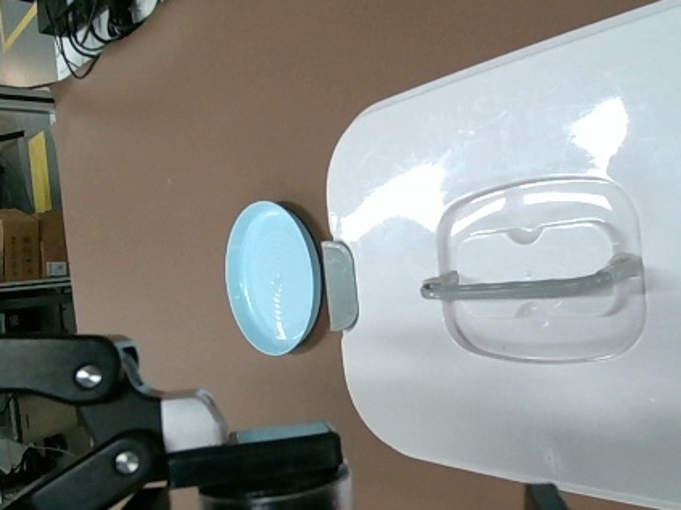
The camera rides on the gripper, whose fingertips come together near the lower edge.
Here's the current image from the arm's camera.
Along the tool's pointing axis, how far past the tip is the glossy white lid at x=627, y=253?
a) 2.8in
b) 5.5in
b) 5.5in
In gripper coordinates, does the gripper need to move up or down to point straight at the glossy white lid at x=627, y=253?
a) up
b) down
a) up
